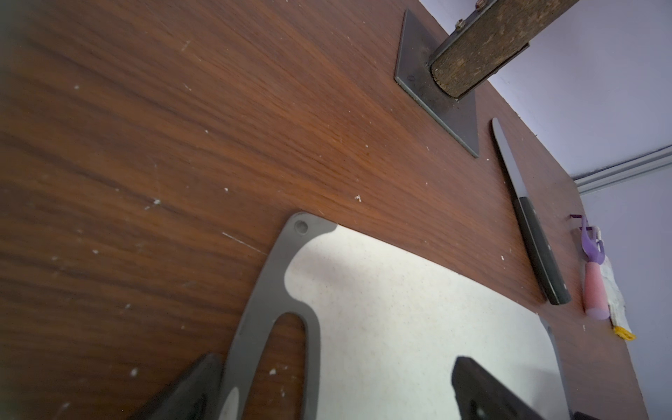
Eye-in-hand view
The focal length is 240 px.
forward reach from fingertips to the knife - 6.8 inches.
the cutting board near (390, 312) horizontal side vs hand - Right.
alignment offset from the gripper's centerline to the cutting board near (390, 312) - 1.4 inches to the right, 1.1 inches down.
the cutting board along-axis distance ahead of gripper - 1.9 inches.
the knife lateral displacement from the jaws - 10.0 inches to the right.
